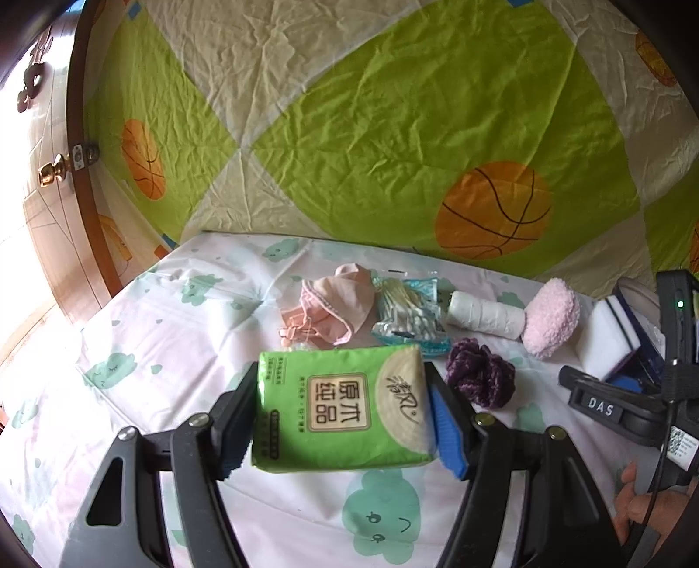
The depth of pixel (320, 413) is 0.089 m.
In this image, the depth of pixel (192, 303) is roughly 0.258 m.
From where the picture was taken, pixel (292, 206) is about 0.330 m away.
